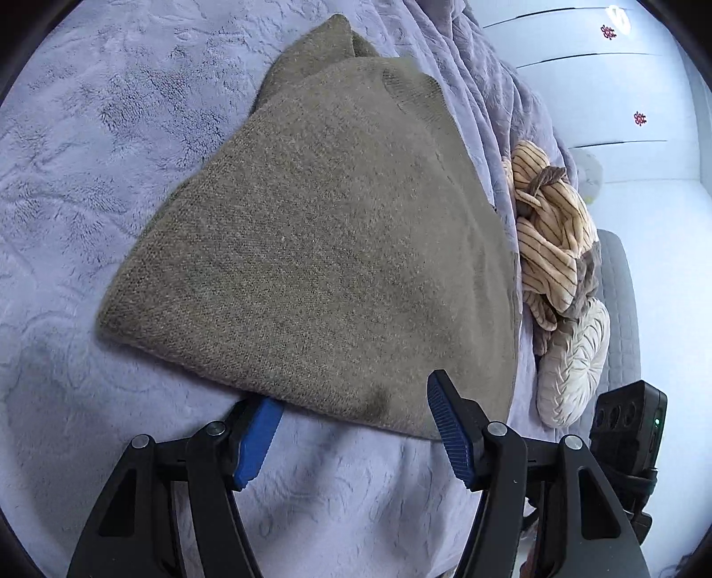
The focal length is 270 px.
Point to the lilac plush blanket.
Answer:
[88, 178]

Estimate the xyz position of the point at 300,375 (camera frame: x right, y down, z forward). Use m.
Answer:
(-0.022, 0.028, 0.101)

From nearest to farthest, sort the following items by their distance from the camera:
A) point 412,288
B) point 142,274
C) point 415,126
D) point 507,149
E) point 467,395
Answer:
point 142,274 → point 412,288 → point 415,126 → point 467,395 → point 507,149

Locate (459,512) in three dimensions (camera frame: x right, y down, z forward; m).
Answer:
(0.128, 0.262, 0.248)

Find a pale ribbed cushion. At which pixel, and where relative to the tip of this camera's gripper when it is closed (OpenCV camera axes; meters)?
(574,360), offset (0.480, 0.094, 0.323)

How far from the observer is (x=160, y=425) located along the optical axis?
0.066 m

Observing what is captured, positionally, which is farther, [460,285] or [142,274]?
[460,285]

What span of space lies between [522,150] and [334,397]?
557 mm

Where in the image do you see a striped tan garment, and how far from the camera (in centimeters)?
(548, 236), 39.2 centimeters

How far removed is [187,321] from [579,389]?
730mm

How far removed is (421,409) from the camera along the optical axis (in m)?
0.162

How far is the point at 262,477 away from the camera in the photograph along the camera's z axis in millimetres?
91

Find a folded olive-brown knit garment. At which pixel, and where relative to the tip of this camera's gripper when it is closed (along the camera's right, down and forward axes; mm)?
(329,249), offset (-11, -57, -18)

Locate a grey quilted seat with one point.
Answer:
(619,303)

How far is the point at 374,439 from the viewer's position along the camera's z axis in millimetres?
143

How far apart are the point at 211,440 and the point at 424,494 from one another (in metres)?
0.198

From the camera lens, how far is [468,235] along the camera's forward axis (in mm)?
223

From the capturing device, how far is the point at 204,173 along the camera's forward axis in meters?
0.074

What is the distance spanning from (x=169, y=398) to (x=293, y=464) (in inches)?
2.42

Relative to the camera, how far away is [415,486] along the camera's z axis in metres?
0.175

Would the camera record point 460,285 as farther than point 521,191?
No

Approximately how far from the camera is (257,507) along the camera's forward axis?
86 mm
